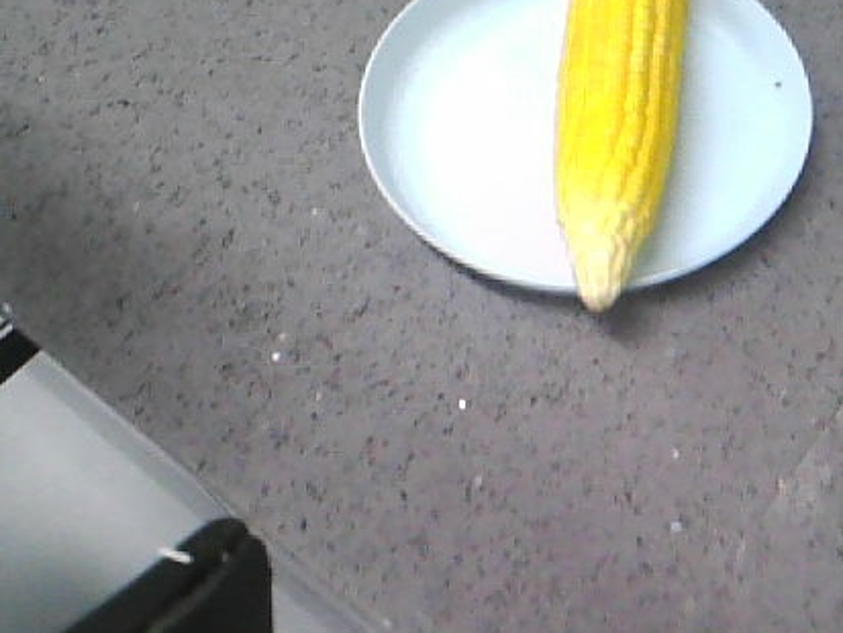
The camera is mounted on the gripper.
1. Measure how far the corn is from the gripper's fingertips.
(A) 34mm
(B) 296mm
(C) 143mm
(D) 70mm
B
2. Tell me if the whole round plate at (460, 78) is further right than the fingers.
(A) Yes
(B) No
B
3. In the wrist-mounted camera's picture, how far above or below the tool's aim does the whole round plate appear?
12mm up
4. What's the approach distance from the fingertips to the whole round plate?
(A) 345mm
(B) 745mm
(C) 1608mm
A
